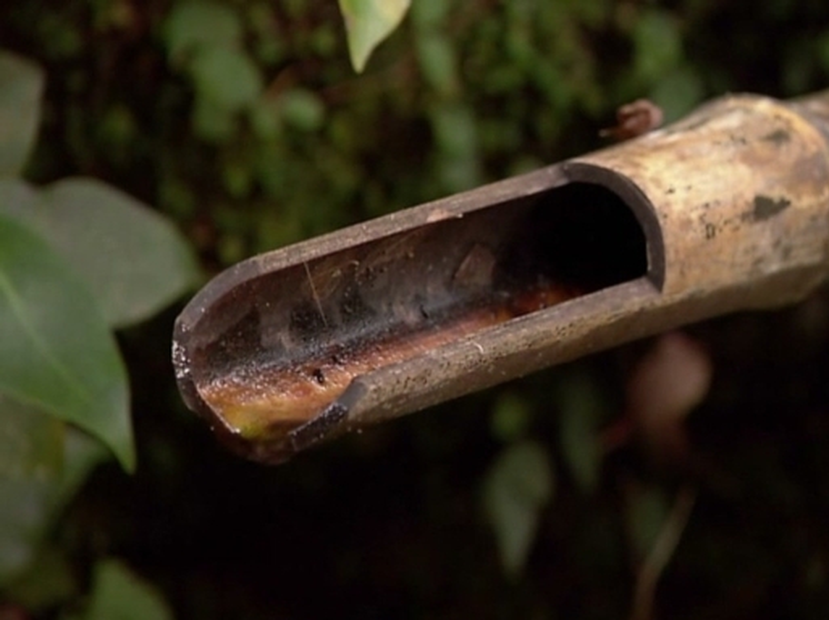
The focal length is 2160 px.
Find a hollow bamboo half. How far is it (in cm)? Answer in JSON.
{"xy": [574, 255], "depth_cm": 64.8}
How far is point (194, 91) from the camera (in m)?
1.027
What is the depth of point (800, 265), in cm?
67.6
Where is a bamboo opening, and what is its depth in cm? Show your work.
Position in the image: (404, 301)
Endpoints: (194, 378), (634, 213)
Span in the image = sqrt((634 - 194)^2 + (378 - 213)^2) = 470 px
Real span: about 13.0 cm
Distance = focal length * real span / span in the image = 2160 * 13.0 / 470 = 59.7 cm
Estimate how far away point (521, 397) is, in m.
1.131
